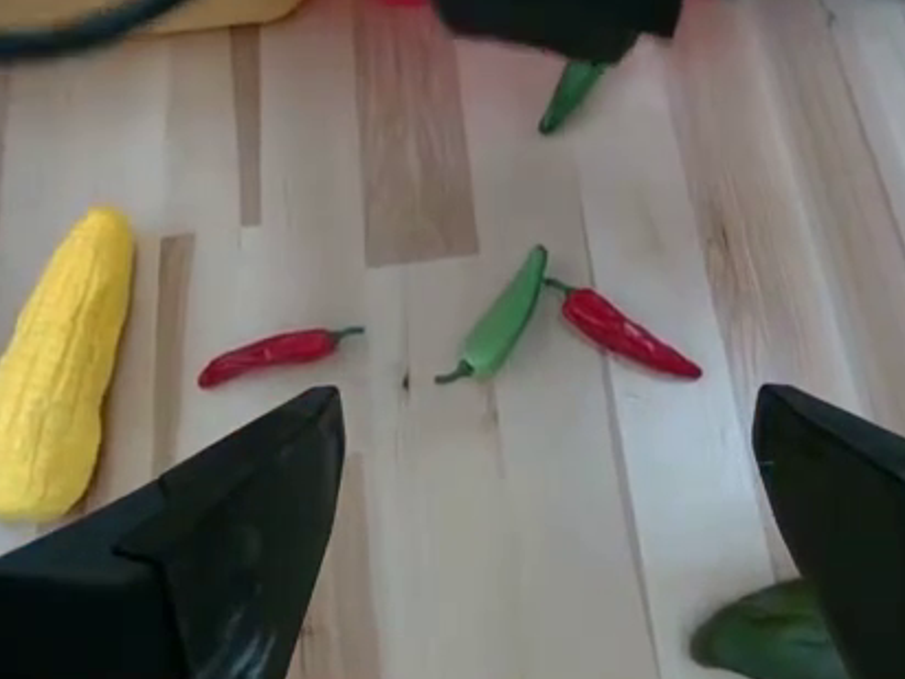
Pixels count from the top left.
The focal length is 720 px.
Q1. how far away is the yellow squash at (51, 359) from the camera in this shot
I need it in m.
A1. From the lens, the yellow squash at (51, 359) is about 0.252 m away.

